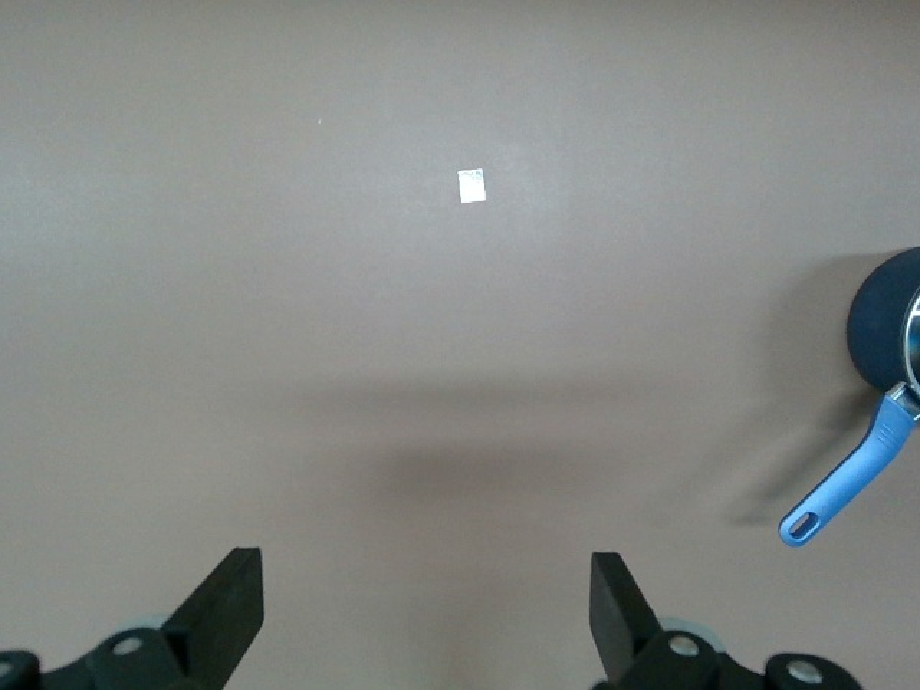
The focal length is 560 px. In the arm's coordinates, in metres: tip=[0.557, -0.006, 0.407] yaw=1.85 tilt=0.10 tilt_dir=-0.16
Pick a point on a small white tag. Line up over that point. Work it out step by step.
Small white tag: pixel (470, 178)
Where the gripper would land: (470, 341)
Gap right in the picture ~ 0.003 m
Gap up in the picture ~ 0.162 m
Picture right, in the arm's axes = (cos(yaw), sin(yaw)) = (cos(1.85), sin(1.85)) = (-0.276, 0.961)
Picture up, in the arm's axes = (-sin(yaw), cos(yaw)) = (-0.961, -0.276)
Move = gap right * picture right + gap up * picture up = 0.003 * (-0.276, 0.961) + 0.162 * (-0.961, -0.276) = (-0.157, -0.042) m
Target = tip + move = (0.557, -0.006) + (-0.157, -0.042) = (0.400, -0.048) m
Distance to move = sqrt((-0.157)**2 + (-0.042)**2) = 0.163 m
Already lined up (within 0.02 m)? 0.163 >= 0.02, so no
